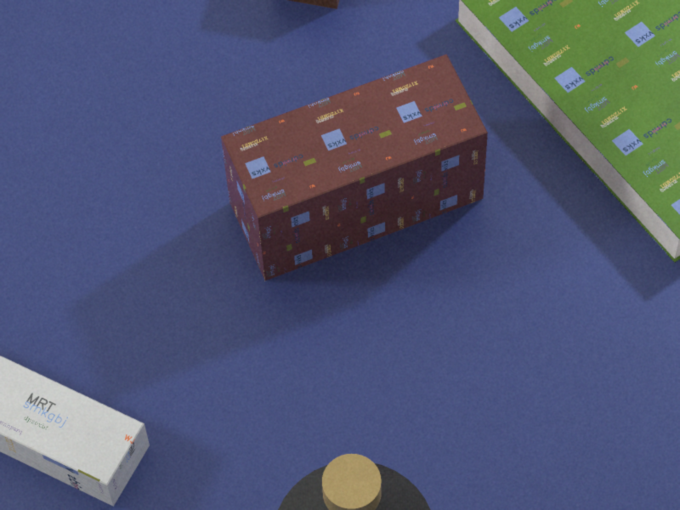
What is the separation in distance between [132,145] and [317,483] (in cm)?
47.6

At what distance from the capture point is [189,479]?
148.9 cm

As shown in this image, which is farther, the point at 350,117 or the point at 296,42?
the point at 296,42

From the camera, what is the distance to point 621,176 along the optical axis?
1550 millimetres

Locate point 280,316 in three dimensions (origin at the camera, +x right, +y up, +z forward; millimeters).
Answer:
(-41, -42, 1543)

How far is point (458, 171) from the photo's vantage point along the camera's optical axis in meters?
1.532

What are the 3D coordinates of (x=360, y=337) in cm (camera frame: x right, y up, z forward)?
(1.4, -5.6, 153.4)

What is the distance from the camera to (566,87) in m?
1.583

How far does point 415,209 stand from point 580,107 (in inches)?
5.38

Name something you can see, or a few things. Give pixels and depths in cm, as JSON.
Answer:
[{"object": "box", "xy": [355, 166], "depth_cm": 149.1}]

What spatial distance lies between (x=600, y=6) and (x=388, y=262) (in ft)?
0.794

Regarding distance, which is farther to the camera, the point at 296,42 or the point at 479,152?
the point at 296,42

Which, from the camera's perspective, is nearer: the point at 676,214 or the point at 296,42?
the point at 676,214

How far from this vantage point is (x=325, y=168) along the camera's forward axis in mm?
1491

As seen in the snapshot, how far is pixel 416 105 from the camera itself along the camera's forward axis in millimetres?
1512

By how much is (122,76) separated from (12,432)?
0.985 ft

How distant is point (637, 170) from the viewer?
5.088 feet

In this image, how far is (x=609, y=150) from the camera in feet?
5.113
